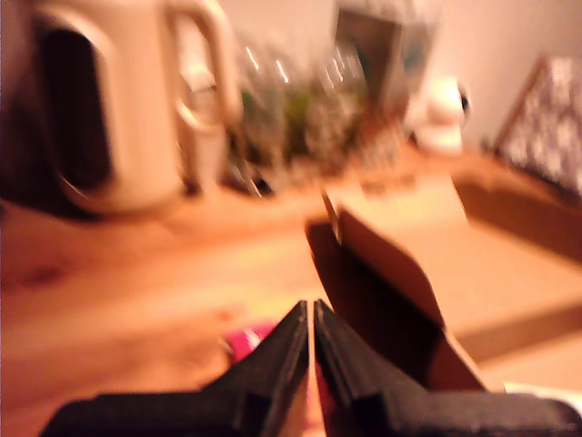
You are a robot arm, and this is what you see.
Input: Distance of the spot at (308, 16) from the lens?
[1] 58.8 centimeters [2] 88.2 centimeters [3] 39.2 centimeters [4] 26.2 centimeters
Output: [1] 58.8 centimeters
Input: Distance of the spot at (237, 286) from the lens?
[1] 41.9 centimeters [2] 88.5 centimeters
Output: [1] 41.9 centimeters
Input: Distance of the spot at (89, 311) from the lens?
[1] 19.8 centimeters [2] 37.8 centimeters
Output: [2] 37.8 centimeters
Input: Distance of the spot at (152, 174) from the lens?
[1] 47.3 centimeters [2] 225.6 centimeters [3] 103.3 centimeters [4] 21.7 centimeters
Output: [1] 47.3 centimeters
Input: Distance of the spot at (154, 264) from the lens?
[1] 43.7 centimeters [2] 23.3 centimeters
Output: [1] 43.7 centimeters
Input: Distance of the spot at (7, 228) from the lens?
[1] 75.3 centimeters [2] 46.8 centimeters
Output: [2] 46.8 centimeters
